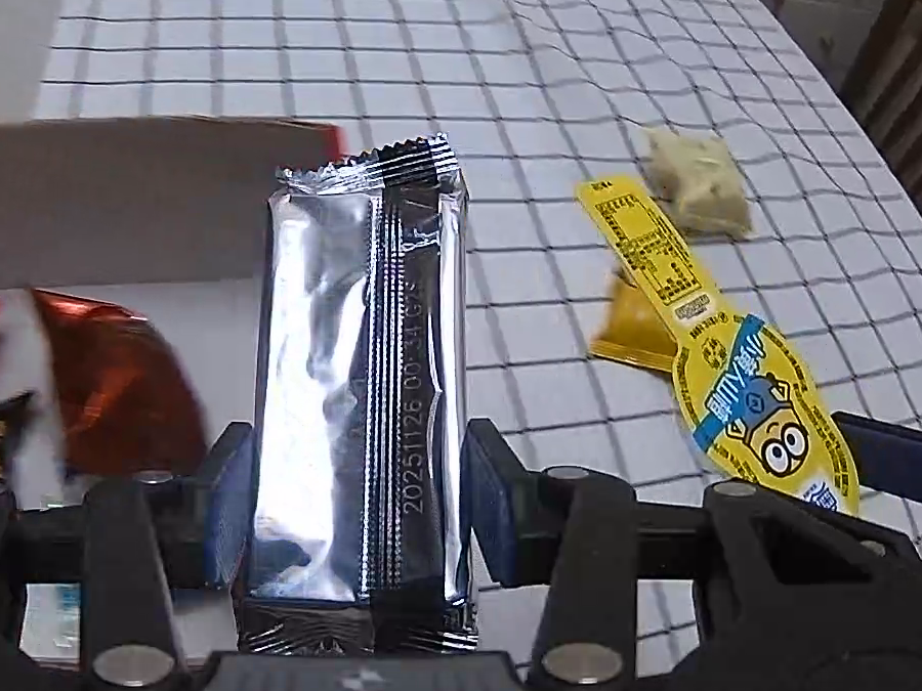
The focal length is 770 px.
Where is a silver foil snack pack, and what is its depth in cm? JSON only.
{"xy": [359, 542], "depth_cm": 12.7}
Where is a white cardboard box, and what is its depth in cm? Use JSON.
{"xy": [142, 214], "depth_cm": 35.3}
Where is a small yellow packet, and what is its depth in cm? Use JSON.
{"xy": [746, 394], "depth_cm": 16.7}
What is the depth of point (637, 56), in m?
0.591
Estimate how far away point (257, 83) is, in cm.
50.6
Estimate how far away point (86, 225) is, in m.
0.352
